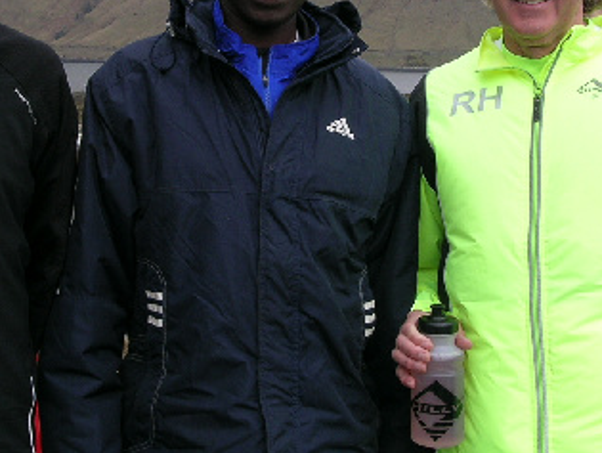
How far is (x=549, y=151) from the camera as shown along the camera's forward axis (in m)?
2.40

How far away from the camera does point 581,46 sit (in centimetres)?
247

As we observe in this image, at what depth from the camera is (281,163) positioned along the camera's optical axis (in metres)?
2.30

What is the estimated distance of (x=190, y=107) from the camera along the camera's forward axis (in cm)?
232

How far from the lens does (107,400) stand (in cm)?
230

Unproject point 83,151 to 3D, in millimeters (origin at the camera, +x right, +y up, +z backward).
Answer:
(-482, 165, -2364)

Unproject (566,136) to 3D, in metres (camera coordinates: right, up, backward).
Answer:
(0.58, 0.20, -2.40)

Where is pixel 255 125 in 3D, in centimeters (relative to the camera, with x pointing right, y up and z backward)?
(-10, 22, -233)

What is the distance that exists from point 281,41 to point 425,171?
462 millimetres

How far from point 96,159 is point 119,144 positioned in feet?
0.20

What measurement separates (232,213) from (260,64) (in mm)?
390

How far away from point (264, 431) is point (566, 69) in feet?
3.45

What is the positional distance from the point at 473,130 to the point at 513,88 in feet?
0.44

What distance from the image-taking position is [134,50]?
239 centimetres

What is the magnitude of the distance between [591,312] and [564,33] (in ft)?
2.12

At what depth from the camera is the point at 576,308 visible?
2360 mm

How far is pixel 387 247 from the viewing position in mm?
2534

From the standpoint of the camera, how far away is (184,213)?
2.27m
